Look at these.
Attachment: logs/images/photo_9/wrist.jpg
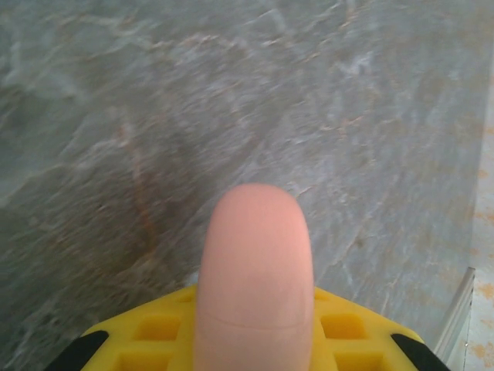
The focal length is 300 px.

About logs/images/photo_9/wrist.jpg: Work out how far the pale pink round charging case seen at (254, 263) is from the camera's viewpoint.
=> 56 mm
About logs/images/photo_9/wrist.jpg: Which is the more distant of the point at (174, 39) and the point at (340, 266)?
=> The point at (340, 266)
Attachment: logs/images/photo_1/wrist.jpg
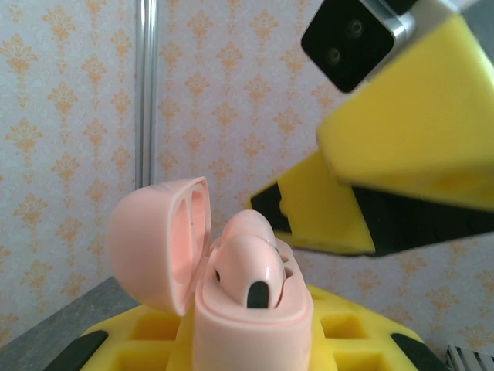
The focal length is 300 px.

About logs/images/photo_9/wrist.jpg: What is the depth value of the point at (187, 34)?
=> 85 mm
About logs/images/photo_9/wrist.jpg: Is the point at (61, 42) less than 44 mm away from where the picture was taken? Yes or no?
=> No
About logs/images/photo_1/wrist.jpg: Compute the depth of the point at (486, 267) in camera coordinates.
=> 559 mm
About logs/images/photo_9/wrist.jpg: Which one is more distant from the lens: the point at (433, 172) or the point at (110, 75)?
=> The point at (433, 172)
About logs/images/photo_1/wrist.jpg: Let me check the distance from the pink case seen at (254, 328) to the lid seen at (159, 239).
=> 21 mm
